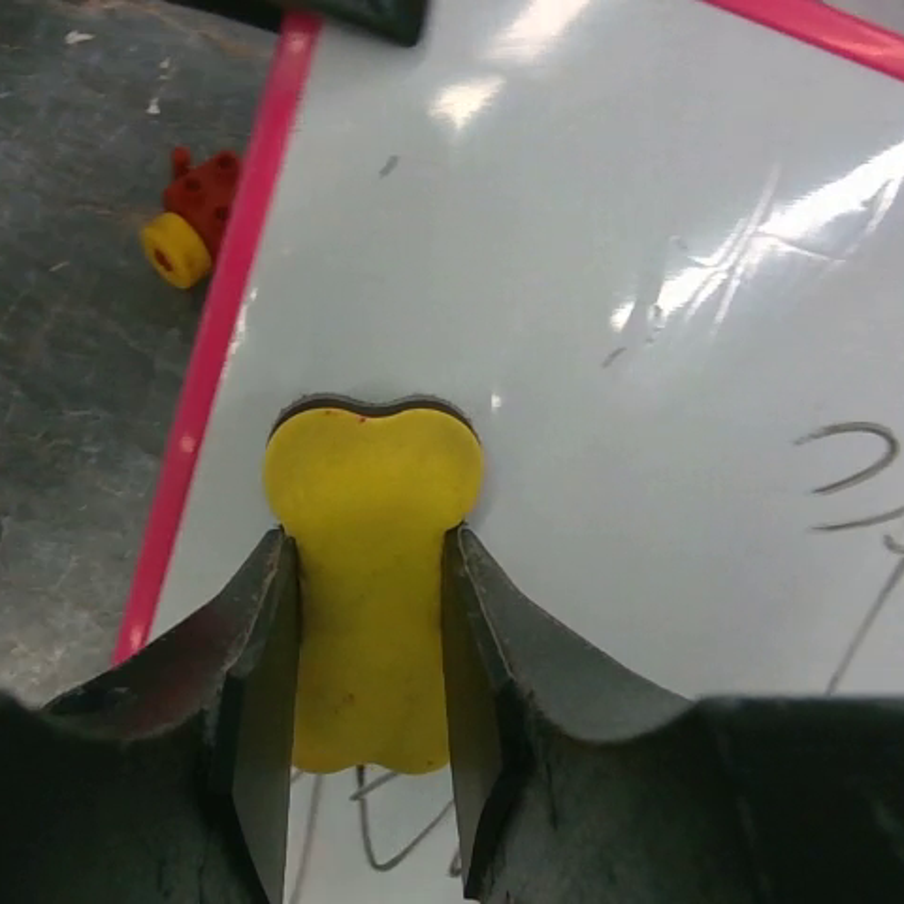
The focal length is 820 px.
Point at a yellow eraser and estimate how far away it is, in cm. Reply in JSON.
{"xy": [371, 466], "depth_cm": 13.7}
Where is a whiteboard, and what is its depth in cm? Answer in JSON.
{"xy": [688, 258], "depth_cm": 14.0}
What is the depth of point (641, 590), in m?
0.161
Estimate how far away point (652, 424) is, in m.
0.150
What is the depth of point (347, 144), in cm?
13.5
